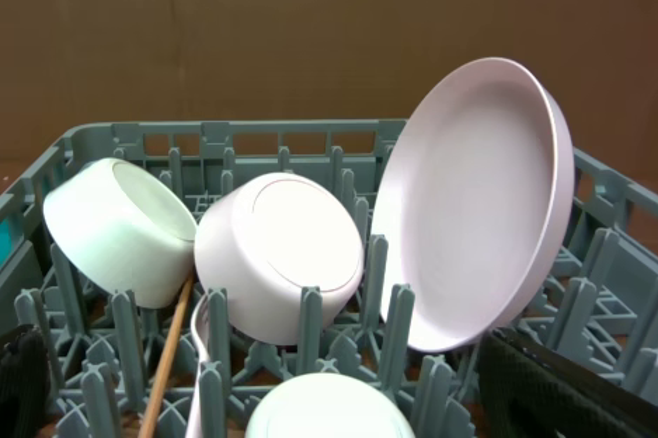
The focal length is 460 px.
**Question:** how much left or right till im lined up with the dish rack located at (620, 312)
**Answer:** right: 0.270 meters

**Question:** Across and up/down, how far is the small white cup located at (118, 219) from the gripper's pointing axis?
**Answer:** left: 0.091 meters, down: 0.068 meters

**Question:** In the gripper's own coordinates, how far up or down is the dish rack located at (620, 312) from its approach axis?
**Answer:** down: 0.160 meters

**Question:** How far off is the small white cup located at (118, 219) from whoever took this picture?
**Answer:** approx. 0.285 meters

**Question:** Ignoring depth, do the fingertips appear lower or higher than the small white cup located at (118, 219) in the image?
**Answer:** lower

